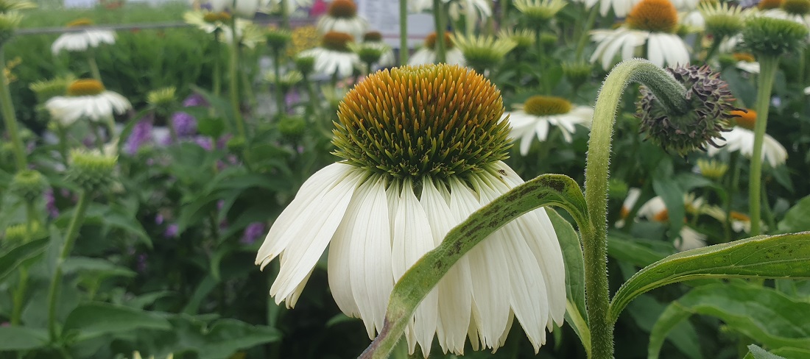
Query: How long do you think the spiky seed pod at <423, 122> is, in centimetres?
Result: Around 4.0 cm
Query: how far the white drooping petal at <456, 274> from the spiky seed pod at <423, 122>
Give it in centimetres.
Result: Around 4.0 cm
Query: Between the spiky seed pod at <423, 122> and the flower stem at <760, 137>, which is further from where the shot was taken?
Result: The flower stem
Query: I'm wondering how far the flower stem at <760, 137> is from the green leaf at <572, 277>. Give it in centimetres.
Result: Around 13.9 cm
